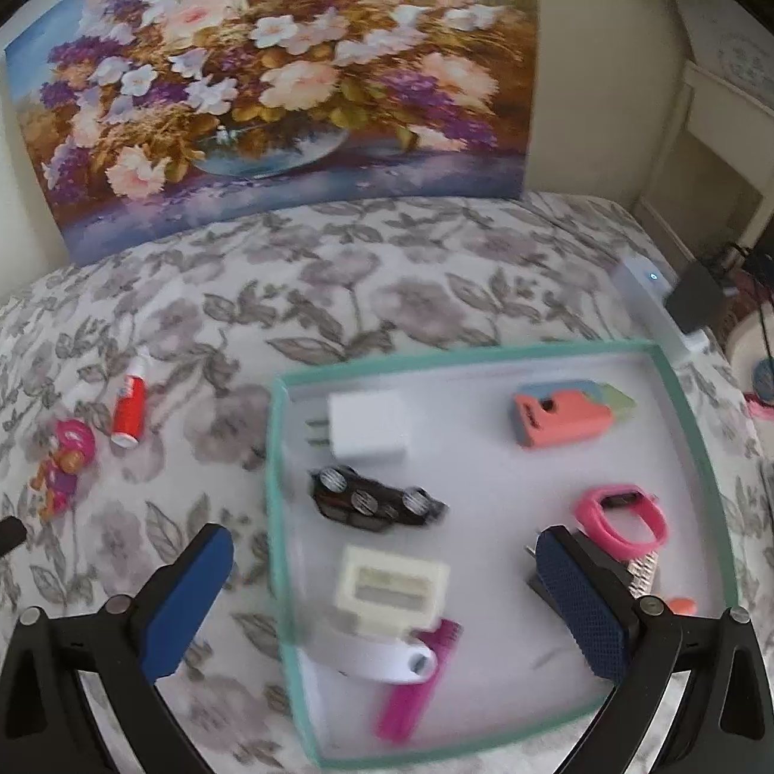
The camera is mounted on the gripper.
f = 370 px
**Question:** In photo terms, if a rope tied to the flower painting is pulled leftwards, does the flower painting move toward the centre or away from the centre? Format: JSON
**Answer:** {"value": "away from the centre"}

**Question:** To keep the flower painting in view, which half of the photo should you cover, the left or right? Format: JSON
**Answer:** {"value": "right"}

**Question:** Which is nearer to bumping into the top border of the picture: the white charger or the flower painting? Format: JSON
**Answer:** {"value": "the flower painting"}

